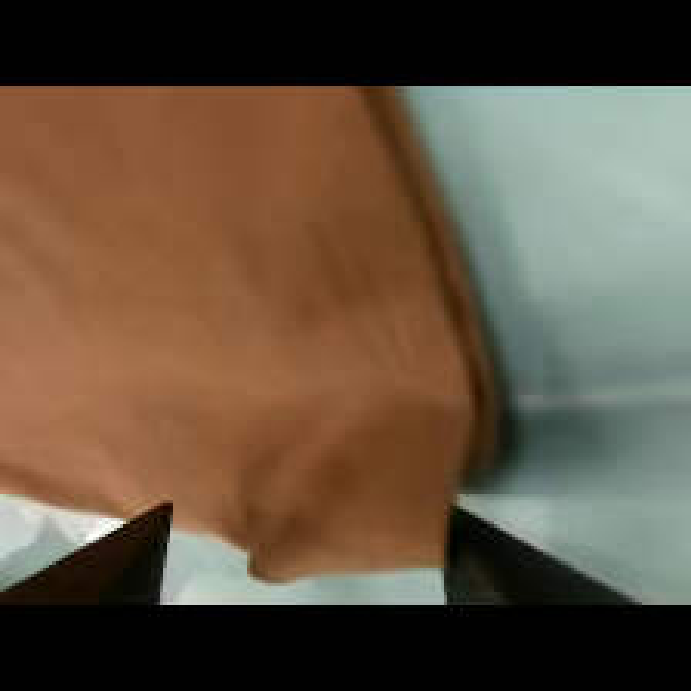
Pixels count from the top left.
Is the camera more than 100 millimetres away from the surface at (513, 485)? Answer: yes
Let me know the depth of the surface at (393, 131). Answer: about 127 millimetres
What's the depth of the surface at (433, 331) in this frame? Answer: about 151 millimetres
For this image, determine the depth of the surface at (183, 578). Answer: about 299 millimetres
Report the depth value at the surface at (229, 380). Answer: about 196 millimetres
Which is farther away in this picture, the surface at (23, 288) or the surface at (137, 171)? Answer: the surface at (23, 288)
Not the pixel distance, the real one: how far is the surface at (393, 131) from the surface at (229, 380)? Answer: about 89 millimetres
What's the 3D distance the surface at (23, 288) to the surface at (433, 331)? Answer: about 130 millimetres
